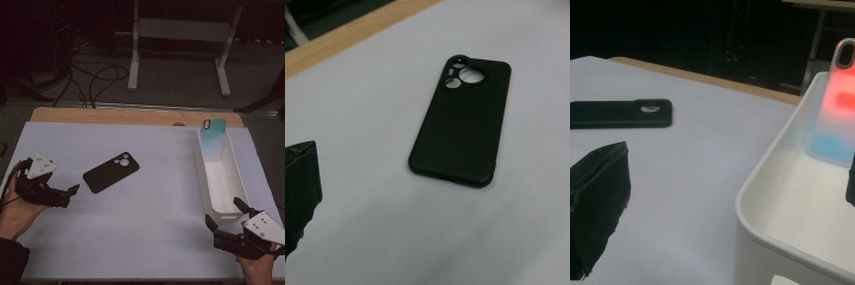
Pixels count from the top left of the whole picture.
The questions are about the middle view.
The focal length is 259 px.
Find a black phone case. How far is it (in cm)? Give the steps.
Position in the image: (462, 119)
Edge pixels: (426, 112), (501, 127)
Size in pixels = √((501 - 426)² + (127 - 112)²) = 76 px
Physical size ≈ 7.6 cm
Depth = focal length × physical size / size in pixels = 259 × 7.6 / 76 = 25.9 cm
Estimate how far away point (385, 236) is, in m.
0.210
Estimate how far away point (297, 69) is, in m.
0.370
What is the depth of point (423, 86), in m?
0.306
